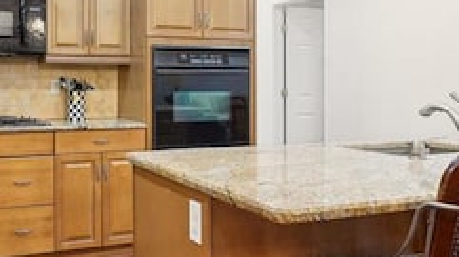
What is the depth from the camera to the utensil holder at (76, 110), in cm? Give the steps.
Opposite edges: (77, 90), (76, 127)
Actual span across the view ≈ 27.1 cm
Span in pixels = √((77 - 76)² + (127 - 90)²) = 37 px
Focal length ≈ 550 px
Distance = focal length × actual span / span in pixels = 550 × 27.1 / 37 = 402.8 cm
